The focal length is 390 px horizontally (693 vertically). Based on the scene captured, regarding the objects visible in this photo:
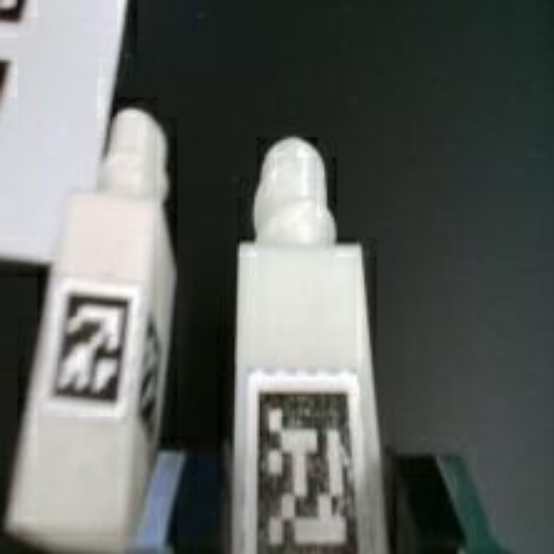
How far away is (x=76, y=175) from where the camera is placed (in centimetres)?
16.4

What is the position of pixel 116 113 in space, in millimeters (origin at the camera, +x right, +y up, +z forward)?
(-71, 40, 174)

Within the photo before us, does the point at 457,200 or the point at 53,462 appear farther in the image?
the point at 457,200

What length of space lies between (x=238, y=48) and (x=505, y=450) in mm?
150

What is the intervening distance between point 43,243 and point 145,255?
58 millimetres

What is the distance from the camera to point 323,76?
189 mm

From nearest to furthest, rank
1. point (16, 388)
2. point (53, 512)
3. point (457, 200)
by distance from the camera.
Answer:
1. point (53, 512)
2. point (16, 388)
3. point (457, 200)

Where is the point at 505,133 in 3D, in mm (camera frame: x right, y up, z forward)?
(108, 38, 187)

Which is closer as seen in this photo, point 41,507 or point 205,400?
point 41,507

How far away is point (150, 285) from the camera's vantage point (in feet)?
0.408

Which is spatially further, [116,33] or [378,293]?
[116,33]

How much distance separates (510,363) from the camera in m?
0.157

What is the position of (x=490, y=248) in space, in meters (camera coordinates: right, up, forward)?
(0.092, 0.007, 0.170)

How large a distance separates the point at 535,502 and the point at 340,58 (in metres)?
0.133

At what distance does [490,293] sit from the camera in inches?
6.47

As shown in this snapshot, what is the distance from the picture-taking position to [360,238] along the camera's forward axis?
16.7 centimetres

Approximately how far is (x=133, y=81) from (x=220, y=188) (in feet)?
0.169

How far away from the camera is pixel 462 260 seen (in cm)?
16.7

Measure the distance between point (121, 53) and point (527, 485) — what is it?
0.648 ft

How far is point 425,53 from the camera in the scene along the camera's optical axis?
7.72 inches

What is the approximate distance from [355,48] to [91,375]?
0.146m

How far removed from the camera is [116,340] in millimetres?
116

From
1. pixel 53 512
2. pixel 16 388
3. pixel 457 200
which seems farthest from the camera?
pixel 457 200
